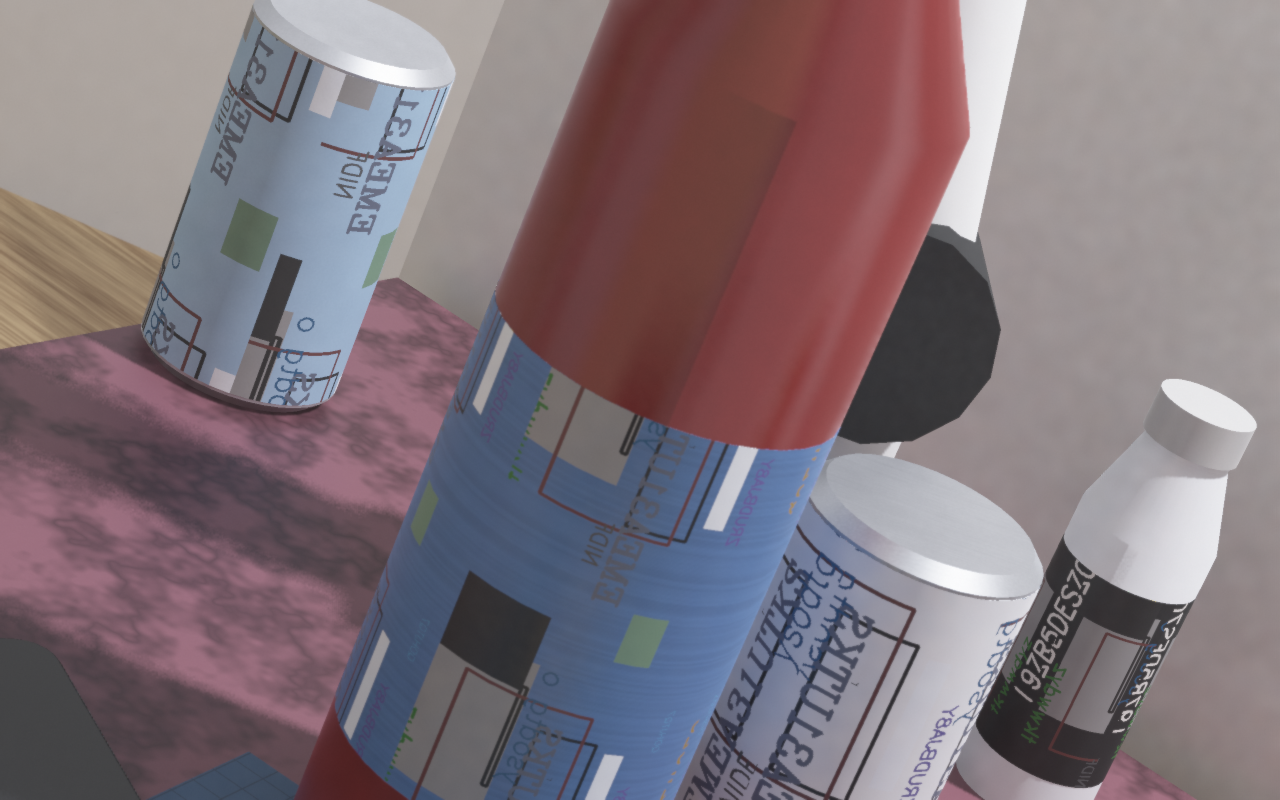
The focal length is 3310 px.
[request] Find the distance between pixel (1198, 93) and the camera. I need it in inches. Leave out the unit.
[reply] 40.9
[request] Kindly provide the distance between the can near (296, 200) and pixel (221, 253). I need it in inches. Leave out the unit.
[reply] 1.2
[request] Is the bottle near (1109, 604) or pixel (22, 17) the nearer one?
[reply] bottle near (1109, 604)
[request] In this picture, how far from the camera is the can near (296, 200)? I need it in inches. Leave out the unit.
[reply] 39.8
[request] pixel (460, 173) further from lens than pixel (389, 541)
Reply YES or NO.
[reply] YES
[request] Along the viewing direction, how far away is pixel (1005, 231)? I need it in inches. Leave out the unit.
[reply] 42.5
